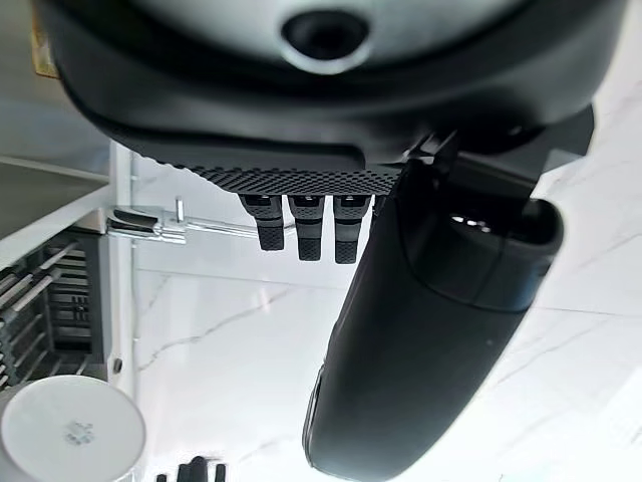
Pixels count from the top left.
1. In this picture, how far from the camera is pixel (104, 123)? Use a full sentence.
The estimated depth of pixel (104, 123) from the camera is 6.4 centimetres.
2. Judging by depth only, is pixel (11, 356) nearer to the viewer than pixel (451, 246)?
No
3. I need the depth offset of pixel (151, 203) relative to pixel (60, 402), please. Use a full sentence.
The front-to-back separation from pixel (60, 402) back to pixel (151, 203) is 15.5 centimetres.
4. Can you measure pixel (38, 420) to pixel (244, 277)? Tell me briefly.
The straight-line distance between pixel (38, 420) and pixel (244, 277) is 31.4 centimetres.
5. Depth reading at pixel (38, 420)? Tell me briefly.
Pixel (38, 420) is at a depth of 29.1 centimetres.
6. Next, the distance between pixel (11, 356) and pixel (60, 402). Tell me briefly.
distance from pixel (11, 356) to pixel (60, 402) is roughly 9.3 centimetres
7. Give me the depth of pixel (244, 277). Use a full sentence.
From the look of it, pixel (244, 277) is 55.4 centimetres from the camera.
